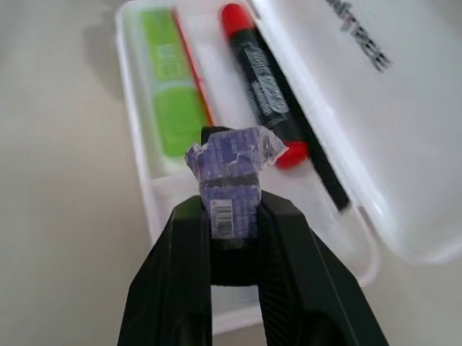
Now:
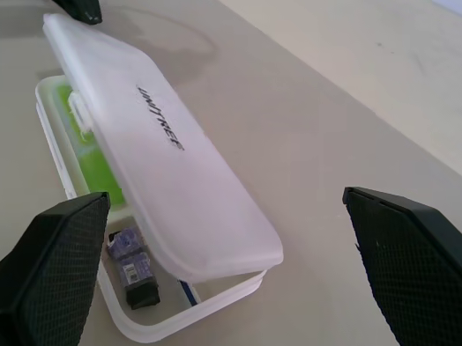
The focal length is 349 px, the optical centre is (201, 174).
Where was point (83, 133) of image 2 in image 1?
[162, 67]
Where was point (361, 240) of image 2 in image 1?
on the gripper
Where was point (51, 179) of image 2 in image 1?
[119, 115]
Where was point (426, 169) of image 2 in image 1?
out of view
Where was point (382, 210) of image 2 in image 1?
on the gripper
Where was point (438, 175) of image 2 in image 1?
out of view
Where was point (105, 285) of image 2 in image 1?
hidden
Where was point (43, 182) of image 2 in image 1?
[110, 118]
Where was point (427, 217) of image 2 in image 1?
on the gripper
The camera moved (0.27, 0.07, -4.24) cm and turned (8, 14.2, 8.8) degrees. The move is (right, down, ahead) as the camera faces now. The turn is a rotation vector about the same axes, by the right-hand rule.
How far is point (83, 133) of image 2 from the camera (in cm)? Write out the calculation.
In image 1: (162, 67)
Lens distortion: small
With the camera's turn undone = (162, 67) rotated by (-8, -14.2, -8.8) degrees = (60, 127)
Parallax in x = 60 - 83 = -23 px
Pixels from centre = 60 - 201 = -141 px
Depth = (focal length * move right - pixels from centre * move ahead) / parallax = (349 * 0.27 - (-141) * (-4.24)) / (-23) = (94.23 - 597.84) / (-23) = -503.61 / (-23) = 21.9 cm
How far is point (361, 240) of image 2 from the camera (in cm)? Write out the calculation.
In image 1: it moves with the camera, so can't triangulate
Depth: about 9.2 cm
